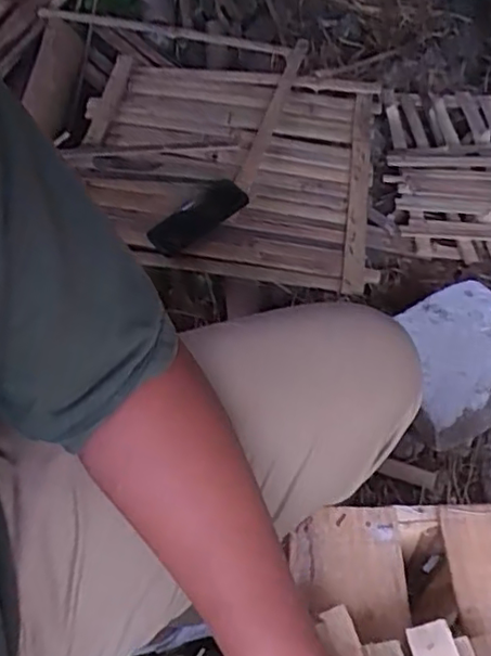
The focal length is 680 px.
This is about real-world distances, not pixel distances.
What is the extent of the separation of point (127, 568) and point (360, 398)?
201mm

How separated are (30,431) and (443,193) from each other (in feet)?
3.166

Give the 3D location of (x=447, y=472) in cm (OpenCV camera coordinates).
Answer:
(28.1, 20.1, 91.7)

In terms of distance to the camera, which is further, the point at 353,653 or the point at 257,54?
the point at 257,54

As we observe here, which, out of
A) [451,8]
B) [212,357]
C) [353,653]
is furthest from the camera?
[451,8]

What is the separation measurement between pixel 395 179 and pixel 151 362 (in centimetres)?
89.3

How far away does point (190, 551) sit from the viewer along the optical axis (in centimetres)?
39.1

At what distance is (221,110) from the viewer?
1192mm

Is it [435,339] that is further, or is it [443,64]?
[443,64]

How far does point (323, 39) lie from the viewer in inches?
58.52

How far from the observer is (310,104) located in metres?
1.216

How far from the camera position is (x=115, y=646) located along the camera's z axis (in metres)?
0.479

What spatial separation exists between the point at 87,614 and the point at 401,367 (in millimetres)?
279

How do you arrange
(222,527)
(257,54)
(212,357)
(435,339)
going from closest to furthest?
(222,527)
(212,357)
(435,339)
(257,54)

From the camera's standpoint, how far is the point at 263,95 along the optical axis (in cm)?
122.5

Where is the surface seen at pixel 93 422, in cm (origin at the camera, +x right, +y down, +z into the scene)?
(-9.0, 5.7, 40.8)

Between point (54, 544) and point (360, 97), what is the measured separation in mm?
1018

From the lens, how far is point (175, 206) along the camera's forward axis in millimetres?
1095

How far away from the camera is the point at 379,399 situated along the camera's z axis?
48.2cm

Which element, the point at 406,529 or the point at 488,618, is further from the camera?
the point at 406,529

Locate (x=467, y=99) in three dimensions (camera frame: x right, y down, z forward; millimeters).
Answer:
(450, -461, 1363)

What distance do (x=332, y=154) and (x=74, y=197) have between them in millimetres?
853

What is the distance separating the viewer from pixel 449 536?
522 mm
